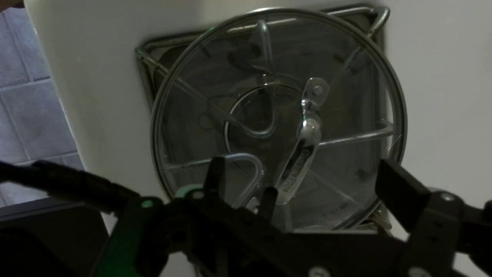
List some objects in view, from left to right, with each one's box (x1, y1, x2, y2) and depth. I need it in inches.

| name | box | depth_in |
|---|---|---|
| white gas stove | [25, 0, 492, 206] | 10.2 |
| glass pot lid | [152, 8, 406, 231] | 10.1 |

